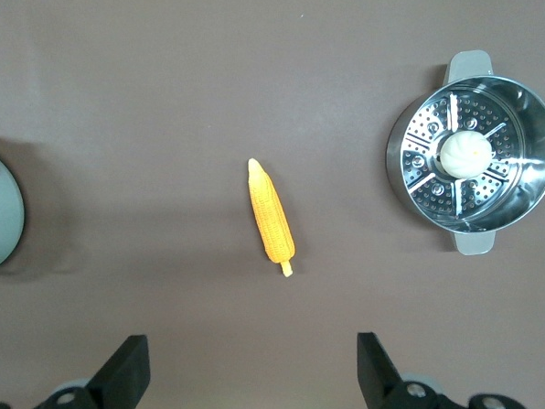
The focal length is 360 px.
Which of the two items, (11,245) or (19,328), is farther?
(19,328)

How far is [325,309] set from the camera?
64.1 centimetres

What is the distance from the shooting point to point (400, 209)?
0.61 m

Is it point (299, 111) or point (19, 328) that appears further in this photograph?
point (19, 328)

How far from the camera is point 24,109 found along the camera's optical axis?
612mm

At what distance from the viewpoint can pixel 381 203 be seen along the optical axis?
61.0cm

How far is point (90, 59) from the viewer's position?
1.956 feet

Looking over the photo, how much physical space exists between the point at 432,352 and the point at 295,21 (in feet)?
2.07

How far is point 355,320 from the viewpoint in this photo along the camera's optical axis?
642 millimetres

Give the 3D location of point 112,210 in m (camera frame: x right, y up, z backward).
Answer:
(-0.284, -0.012, -0.631)

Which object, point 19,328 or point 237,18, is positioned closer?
point 237,18

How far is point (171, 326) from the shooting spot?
657 millimetres

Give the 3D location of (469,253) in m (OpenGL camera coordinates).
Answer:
(0.311, -0.078, -0.550)

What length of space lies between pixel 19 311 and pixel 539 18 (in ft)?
3.40

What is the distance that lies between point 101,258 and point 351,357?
49.5 cm

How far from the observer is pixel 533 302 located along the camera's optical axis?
62.4 centimetres

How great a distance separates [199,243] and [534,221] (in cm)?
58.9
